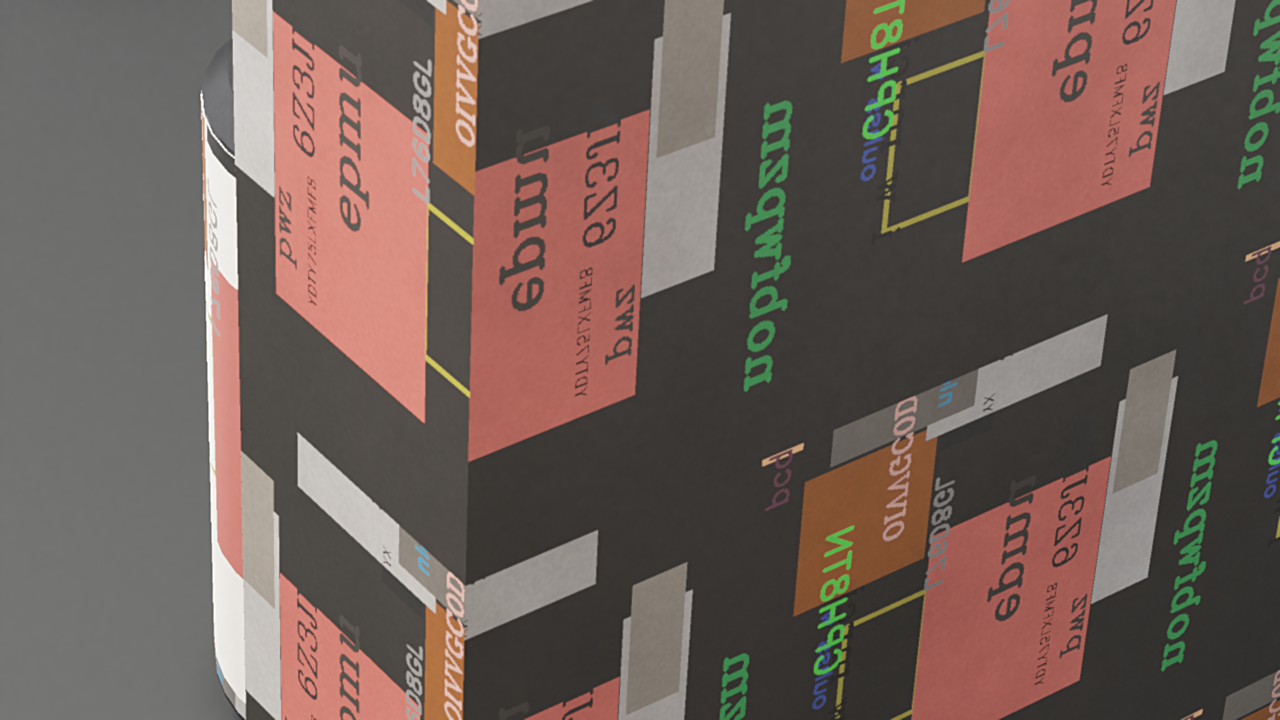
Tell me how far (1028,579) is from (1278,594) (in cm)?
6.2

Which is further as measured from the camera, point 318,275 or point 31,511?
point 31,511

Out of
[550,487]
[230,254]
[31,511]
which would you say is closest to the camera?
[550,487]

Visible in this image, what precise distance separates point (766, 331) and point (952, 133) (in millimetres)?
35

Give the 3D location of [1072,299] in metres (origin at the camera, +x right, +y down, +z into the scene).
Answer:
(0.059, -0.008, 0.536)

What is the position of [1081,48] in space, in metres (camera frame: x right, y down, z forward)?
(0.058, -0.041, 0.509)

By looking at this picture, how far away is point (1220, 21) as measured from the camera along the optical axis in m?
0.53

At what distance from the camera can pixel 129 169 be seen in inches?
31.61

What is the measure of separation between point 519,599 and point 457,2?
0.290 ft

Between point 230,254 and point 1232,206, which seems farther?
point 230,254

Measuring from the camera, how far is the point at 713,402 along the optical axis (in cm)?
49.9

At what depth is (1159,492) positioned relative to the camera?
0.57 meters

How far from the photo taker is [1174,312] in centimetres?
55.2

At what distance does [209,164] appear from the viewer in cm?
60.3

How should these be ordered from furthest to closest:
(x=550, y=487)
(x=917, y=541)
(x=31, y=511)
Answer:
(x=31, y=511), (x=917, y=541), (x=550, y=487)

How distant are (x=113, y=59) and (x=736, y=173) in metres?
0.38

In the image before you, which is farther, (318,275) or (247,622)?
(247,622)

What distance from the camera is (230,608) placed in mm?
648

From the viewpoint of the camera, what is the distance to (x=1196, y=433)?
57.1 cm

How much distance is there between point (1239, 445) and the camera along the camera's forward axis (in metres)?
0.58

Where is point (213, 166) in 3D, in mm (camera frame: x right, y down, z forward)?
(-66, -30, 600)
